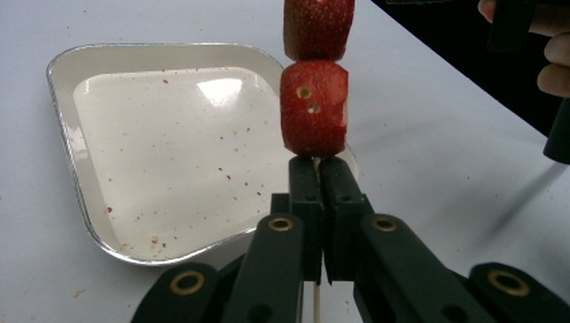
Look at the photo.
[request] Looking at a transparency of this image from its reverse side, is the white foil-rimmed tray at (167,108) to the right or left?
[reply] right
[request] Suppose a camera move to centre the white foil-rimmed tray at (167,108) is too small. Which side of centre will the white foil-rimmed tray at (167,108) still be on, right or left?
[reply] left
